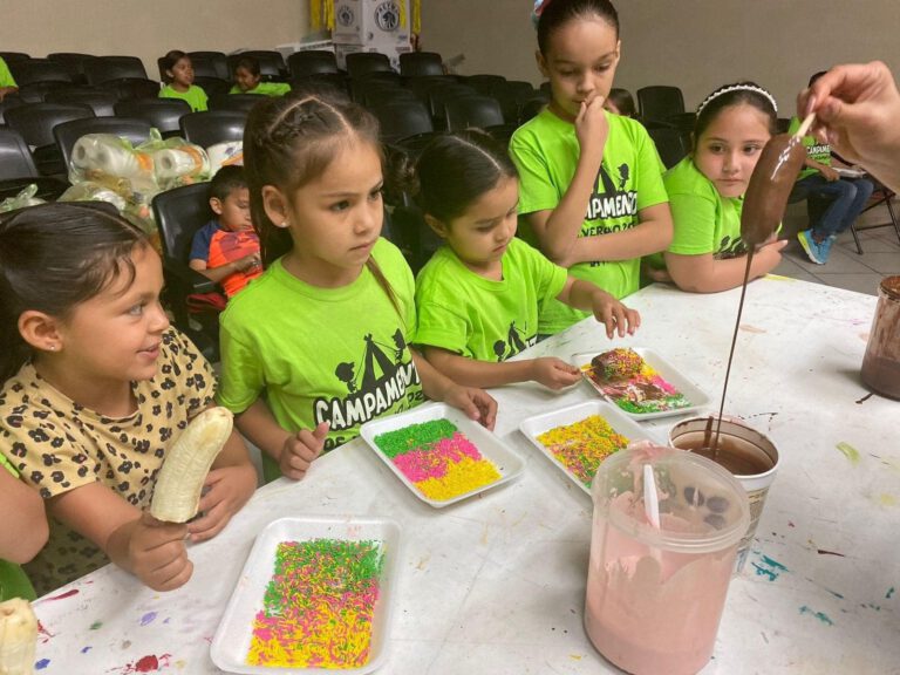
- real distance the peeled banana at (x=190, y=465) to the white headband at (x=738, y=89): 43.4 inches
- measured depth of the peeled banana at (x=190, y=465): 26.8 inches
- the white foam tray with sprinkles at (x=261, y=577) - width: 6.1 inches
